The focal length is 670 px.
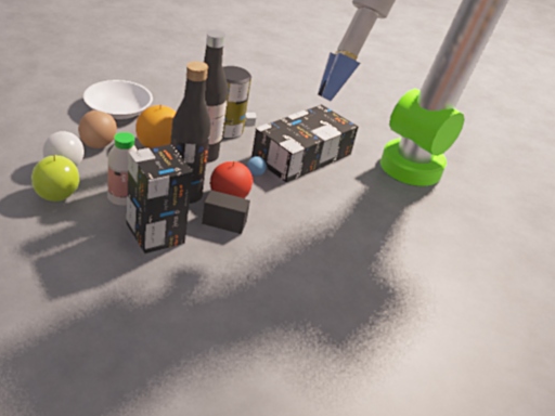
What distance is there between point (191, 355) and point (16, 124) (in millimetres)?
605

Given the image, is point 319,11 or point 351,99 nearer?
point 351,99

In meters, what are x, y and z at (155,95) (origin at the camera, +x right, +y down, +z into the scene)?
(-0.246, -0.227, 1.336)

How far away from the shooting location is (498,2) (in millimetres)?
1080

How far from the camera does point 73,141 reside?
105.9cm

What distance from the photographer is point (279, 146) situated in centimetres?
114.6

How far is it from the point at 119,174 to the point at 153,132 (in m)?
0.15

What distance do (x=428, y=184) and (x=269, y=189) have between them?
0.29 meters

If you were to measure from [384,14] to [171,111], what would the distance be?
1.370 ft

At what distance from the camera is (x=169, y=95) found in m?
1.34

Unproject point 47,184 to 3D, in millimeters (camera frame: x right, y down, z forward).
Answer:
(-347, -35, 983)

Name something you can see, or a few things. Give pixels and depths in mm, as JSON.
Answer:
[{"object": "bowl", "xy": [118, 98], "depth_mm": 1296}, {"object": "ball", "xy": [64, 146], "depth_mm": 1047}, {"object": "box", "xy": [157, 197], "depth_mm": 913}]

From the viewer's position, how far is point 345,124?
123.1 centimetres

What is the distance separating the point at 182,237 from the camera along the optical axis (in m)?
0.99

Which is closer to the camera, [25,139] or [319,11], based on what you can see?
[25,139]

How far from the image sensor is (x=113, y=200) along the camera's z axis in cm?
104.4

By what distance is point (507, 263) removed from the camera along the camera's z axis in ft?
3.57
